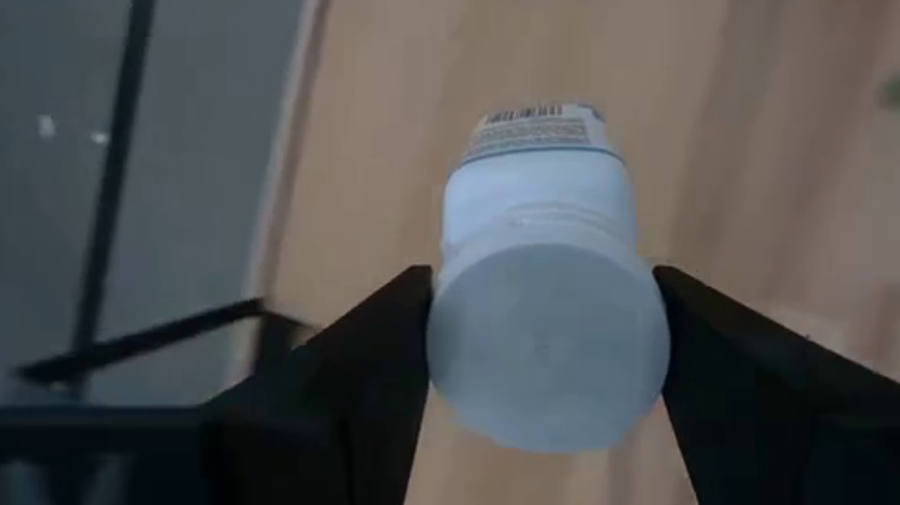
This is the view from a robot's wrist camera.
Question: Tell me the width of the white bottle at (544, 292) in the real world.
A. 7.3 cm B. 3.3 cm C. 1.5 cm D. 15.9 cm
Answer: B

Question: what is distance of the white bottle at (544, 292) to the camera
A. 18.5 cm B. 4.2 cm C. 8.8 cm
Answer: C

